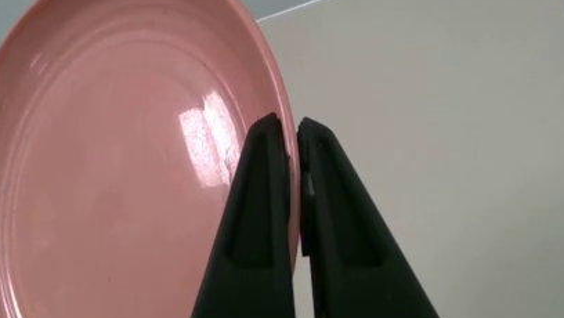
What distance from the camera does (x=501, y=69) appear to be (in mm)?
455

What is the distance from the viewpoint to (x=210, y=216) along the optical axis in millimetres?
143

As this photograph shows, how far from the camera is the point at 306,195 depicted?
0.099 metres

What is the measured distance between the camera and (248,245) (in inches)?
3.30

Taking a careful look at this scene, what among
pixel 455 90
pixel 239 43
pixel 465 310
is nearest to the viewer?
pixel 239 43

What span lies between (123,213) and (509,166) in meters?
0.337

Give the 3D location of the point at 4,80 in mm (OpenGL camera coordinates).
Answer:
(-109, 30, -169)

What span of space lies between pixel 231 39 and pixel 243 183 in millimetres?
58

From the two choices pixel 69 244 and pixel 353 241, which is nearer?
pixel 353 241

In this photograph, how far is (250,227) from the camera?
8.7 cm

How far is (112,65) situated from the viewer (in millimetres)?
165

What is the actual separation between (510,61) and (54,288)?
1.476 feet

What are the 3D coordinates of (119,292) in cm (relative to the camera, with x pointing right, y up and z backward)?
(-5.7, -4.6, -15.5)

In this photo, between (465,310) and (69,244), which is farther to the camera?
(465,310)

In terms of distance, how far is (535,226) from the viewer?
0.349 meters

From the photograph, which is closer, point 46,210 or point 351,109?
point 46,210

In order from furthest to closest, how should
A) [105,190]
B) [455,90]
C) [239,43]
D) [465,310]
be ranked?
[455,90] > [465,310] > [105,190] > [239,43]

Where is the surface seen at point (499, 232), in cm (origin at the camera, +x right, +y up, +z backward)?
(16.7, -5.7, -35.8)

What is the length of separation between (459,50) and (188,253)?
442 millimetres

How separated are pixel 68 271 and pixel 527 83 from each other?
0.422 metres

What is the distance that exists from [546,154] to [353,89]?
0.218 meters

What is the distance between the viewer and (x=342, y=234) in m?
0.088

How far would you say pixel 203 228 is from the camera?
0.144 meters
